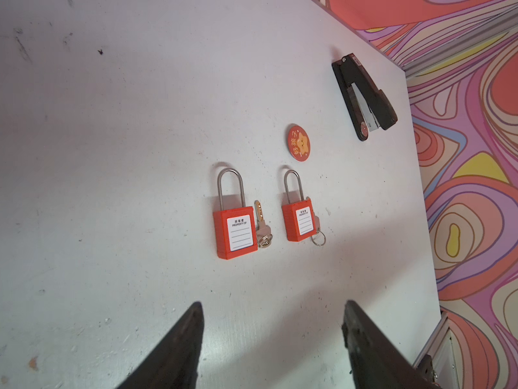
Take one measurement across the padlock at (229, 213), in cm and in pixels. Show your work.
True size ≈ 4.2 cm
Opposite edges: (213, 215), (253, 211)
Size in pixels = √((253 − 213)² + (215 − 211)²) = 40 px
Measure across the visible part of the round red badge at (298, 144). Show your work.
True size ≈ 4.8 cm
Opposite edges: (293, 126), (303, 160)
Size in pixels = √((303 − 293)² + (160 − 126)²) = 35 px
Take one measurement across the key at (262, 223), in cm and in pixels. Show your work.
True size ≈ 5.2 cm
Opposite edges: (259, 201), (266, 246)
Size in pixels = √((266 − 259)² + (246 − 201)²) = 46 px
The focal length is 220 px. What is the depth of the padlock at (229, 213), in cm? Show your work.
Distance from the camera = focal length × true size ÷ size in pixels = 220 × 4.2 ÷ 40 = 23.1 cm
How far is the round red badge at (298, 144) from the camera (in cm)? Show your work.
Distance from the camera = focal length × true size ÷ size in pixels = 220 × 4.8 ÷ 35 = 30.2 cm
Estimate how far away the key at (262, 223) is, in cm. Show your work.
Distance from the camera = focal length × true size ÷ size in pixels = 220 × 5.2 ÷ 46 = 24.9 cm
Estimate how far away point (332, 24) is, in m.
0.430
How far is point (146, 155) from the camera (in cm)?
19.4
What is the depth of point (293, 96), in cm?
33.0
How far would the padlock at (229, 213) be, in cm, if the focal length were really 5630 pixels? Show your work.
Distance from the camera = focal length × true size ÷ size in pixels = 5630 × 4.2 ÷ 40 = 591.1 cm
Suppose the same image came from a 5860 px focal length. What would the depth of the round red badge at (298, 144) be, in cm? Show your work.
Distance from the camera = focal length × true size ÷ size in pixels = 5860 × 4.8 ÷ 35 = 803.7 cm
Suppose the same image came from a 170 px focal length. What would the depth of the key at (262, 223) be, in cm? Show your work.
Distance from the camera = focal length × true size ÷ size in pixels = 170 × 5.2 ÷ 46 = 19.2 cm
